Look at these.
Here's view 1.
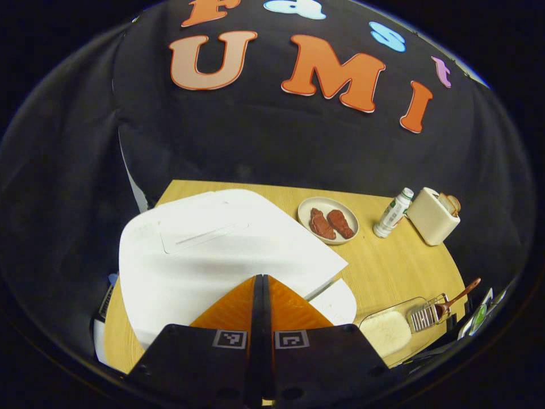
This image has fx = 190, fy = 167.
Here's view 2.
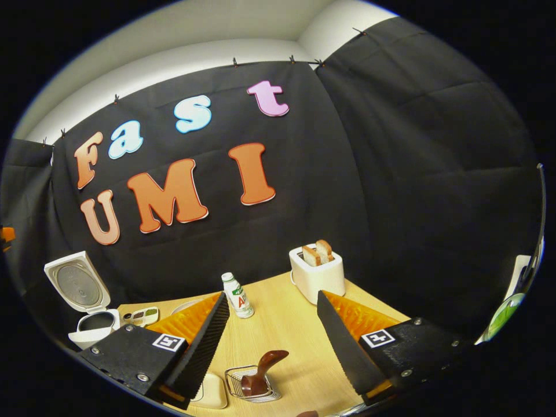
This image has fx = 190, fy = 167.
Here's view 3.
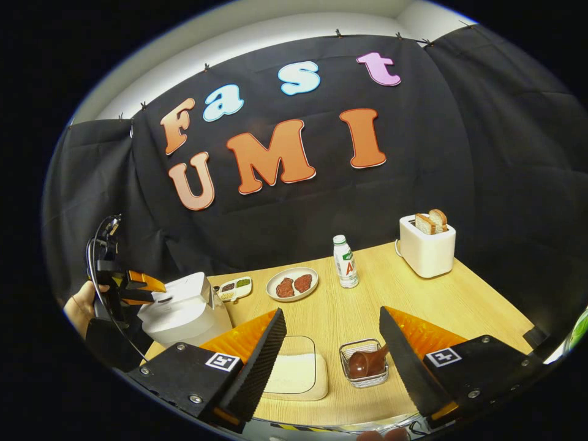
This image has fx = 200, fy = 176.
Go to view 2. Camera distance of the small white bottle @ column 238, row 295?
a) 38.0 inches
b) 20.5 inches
b)
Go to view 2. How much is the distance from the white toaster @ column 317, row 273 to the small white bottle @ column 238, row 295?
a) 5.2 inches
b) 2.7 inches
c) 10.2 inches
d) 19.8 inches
c)
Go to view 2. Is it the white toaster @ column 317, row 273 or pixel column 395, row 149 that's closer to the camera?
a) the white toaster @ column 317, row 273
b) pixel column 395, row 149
a)
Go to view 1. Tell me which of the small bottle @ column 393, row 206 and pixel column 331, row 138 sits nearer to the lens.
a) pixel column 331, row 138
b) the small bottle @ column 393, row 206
b)
